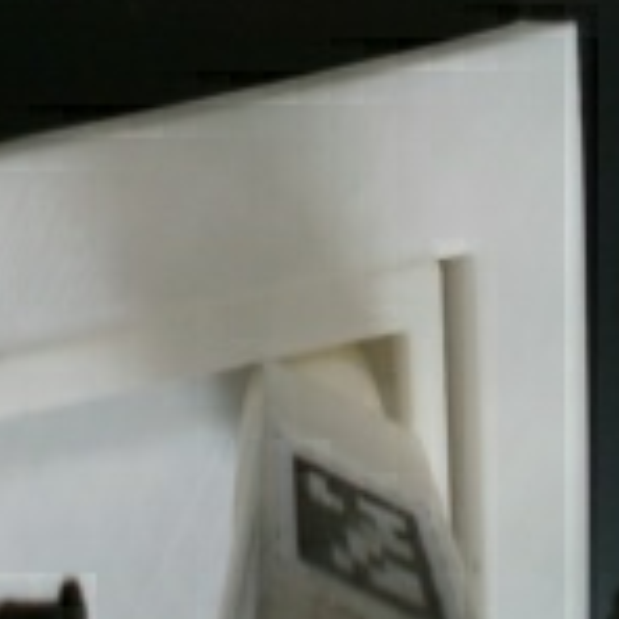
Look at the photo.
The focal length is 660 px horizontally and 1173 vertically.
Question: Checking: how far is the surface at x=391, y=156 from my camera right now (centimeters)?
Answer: approximately 11.5 centimeters

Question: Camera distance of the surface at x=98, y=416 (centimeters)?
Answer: approximately 14.6 centimeters

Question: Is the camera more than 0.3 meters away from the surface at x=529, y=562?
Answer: nope

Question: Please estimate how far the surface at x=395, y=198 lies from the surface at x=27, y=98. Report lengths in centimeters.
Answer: approximately 7.8 centimeters

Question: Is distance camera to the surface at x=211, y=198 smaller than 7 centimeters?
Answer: nope

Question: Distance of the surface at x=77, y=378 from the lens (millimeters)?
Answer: approximately 118 millimeters

